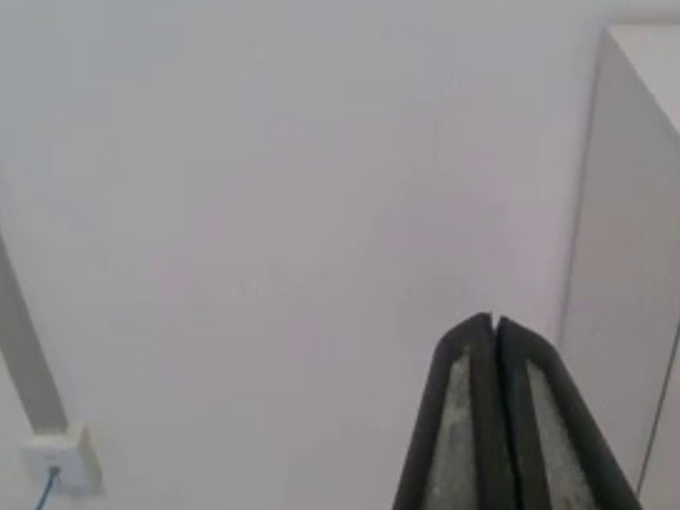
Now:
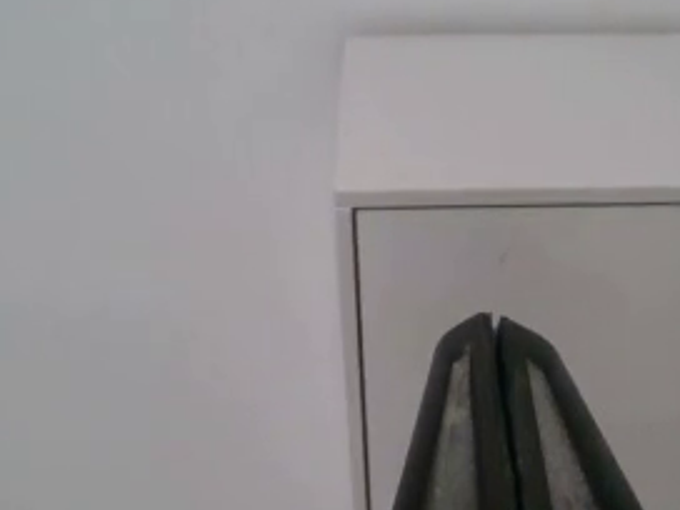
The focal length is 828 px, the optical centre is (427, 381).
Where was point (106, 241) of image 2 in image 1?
[337, 223]
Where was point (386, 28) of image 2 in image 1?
[639, 17]
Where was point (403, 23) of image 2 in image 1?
[657, 12]
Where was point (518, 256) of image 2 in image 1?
out of view
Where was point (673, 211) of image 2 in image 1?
out of view
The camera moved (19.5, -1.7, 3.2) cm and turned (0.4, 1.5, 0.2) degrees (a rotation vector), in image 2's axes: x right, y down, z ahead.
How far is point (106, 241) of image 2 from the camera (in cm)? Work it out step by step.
Same point in image 1: (337, 223)
Lens distortion: small
Corrected for the turn = (337, 223) rotated by (-0.4, -1.5, -0.2) degrees = (315, 229)
Parallax in x = 315 - 106 = 209 px
Pixels from centre = 315 - 427 = -112 px
Depth = (focal length · move right - pixels from centre · move ahead) / parallax = (828 · 19.5 - (-112) · 3.2) / 209 = (16146 - (-358.4)) / 209 = 16504.4 / 209 = 79.0 cm
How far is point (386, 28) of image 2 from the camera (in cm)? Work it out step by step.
Same point in image 1: (639, 17)
Lens distortion: small
Corrected for the turn = (639, 17) rotated by (-0.4, -1.5, -0.2) degrees = (614, 25)
Parallax in x = 614 - 386 = 228 px
Pixels from centre = 614 - 427 = 187 px
Depth = (focal length · move right - pixels from centre · move ahead) / parallax = (828 · 19.5 - 187 · 3.2) / 228 = (16146 - 598.4) / 228 = 15547.6 / 228 = 68.2 cm
